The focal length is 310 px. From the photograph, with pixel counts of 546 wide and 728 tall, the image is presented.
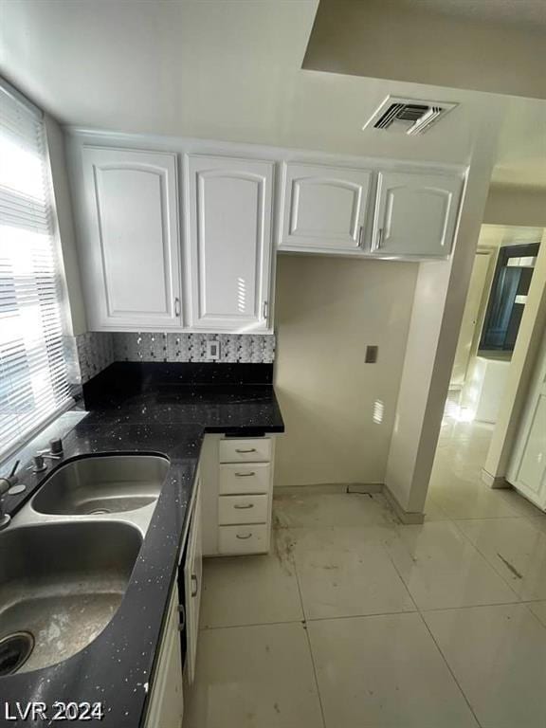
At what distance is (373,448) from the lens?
8.08ft

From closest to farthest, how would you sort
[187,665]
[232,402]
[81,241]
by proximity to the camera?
1. [187,665]
2. [81,241]
3. [232,402]

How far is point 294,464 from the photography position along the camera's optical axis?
2430 millimetres

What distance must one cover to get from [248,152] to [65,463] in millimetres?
1641

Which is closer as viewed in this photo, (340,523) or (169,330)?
(169,330)

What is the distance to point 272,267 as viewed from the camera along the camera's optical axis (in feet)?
5.48

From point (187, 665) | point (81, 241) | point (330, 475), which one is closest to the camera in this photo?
point (187, 665)

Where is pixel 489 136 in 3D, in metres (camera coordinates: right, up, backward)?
(0.93, 0.98, -1.33)

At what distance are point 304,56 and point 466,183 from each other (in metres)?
1.20

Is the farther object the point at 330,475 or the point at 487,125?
the point at 330,475

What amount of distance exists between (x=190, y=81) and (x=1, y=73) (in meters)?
0.65

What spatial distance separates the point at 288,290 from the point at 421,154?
988 mm

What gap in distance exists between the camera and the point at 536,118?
1174mm

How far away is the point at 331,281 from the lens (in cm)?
209

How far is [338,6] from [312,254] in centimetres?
95

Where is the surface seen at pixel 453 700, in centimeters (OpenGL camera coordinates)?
(75, -140, -129)

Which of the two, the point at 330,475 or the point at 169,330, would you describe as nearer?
the point at 169,330

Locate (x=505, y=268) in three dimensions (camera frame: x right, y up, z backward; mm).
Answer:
(3022, 1237, -4004)

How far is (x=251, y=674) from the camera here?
1337 mm

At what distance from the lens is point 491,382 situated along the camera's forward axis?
3922mm

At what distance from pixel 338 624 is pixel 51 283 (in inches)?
85.3

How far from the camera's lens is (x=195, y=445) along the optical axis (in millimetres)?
1415

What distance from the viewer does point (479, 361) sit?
4062 millimetres
